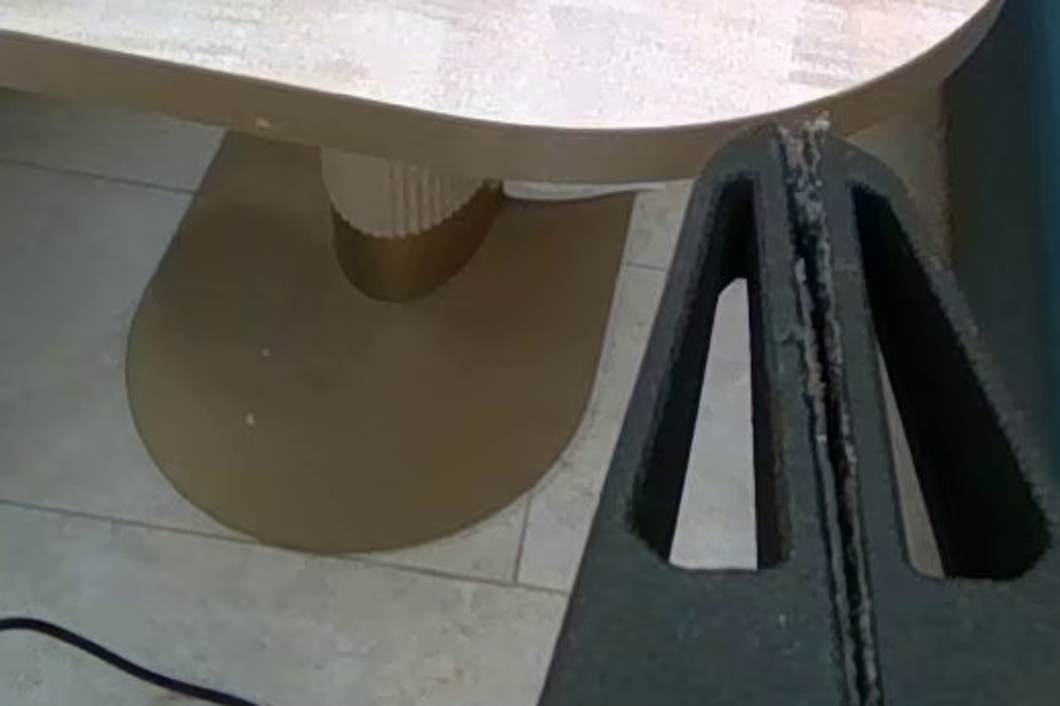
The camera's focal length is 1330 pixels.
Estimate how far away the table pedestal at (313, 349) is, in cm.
104.8
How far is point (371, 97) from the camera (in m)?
0.31
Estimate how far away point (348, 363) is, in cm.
103.0
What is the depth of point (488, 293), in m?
1.08
